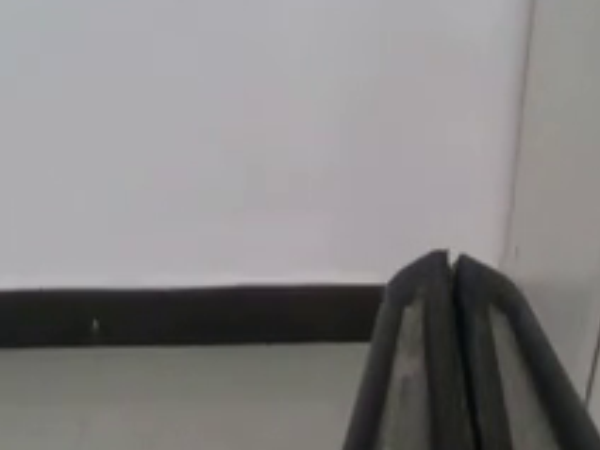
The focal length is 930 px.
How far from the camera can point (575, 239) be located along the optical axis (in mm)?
566

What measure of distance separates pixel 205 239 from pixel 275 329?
109 mm

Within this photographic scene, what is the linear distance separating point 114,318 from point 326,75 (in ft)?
0.97

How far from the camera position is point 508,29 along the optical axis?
27.63 inches

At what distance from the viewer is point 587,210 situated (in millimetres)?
539

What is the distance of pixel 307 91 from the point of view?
73.2cm

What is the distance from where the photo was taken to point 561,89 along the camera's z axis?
0.60 meters

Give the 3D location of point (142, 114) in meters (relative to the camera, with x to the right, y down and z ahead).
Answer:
(-0.123, -0.084, 0.746)

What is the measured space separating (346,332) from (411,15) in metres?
0.30

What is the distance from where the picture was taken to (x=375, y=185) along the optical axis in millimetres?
774

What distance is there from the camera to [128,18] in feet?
2.32

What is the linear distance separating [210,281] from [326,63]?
22.7cm

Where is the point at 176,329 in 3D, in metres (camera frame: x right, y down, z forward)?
(-0.113, 0.097, 0.844)

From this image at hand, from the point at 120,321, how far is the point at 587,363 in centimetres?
44.5

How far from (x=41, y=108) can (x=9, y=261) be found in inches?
5.95

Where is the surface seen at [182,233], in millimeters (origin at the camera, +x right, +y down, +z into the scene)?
(-101, 9, 804)

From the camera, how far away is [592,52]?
52.9cm

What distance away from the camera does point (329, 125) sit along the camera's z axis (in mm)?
746
